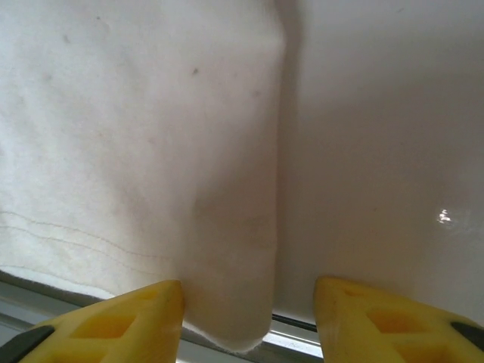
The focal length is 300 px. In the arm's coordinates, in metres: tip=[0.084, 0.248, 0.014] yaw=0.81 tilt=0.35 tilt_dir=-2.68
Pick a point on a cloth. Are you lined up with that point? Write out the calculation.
Cloth: at (138, 106)
Going straight down, the gripper lands at: (248, 294)
Gap right in the picture ≈ -0.033 m
Gap up in the picture ≈ 0.057 m
Picture right, in the arm's axes = (cos(yaw), sin(yaw)) = (cos(0.81), sin(0.81)) = (0.689, 0.724)
Picture up, in the arm's axes = (-sin(yaw), cos(yaw)) = (-0.724, 0.689)
Move = gap right × picture right + gap up × picture up = -0.033 × (0.689, 0.724) + 0.057 × (-0.724, 0.689) = (-0.064, 0.015) m
Goal = tip + move = (0.084, 0.248) + (-0.064, 0.015) = (0.020, 0.263) m
Distance to move = √((-0.064)² + 0.015²) = 0.066 m
Lined up (within 0.02 m)? 0.066 ≥ 0.02, so no
